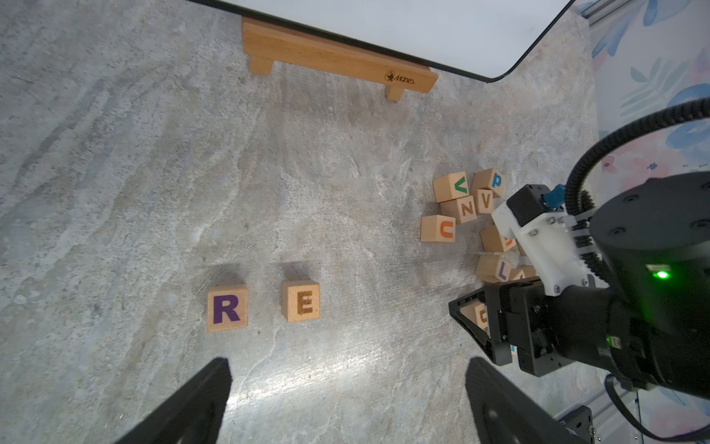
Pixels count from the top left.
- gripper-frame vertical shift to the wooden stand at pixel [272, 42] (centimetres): 12.1 up
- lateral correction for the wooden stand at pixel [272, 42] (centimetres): 6.2 to the left
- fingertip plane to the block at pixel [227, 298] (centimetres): 9.0
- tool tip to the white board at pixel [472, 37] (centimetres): 30.9
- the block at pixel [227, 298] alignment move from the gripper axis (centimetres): 9.7 to the left, 4.9 down
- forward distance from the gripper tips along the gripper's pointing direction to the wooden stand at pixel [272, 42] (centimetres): 17.6
